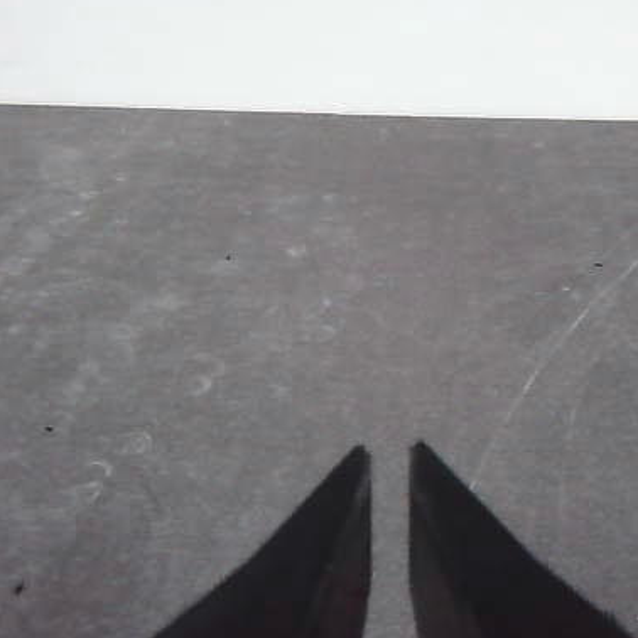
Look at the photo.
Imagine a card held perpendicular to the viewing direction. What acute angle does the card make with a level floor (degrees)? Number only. 57
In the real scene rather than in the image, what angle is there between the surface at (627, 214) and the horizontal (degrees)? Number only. 0
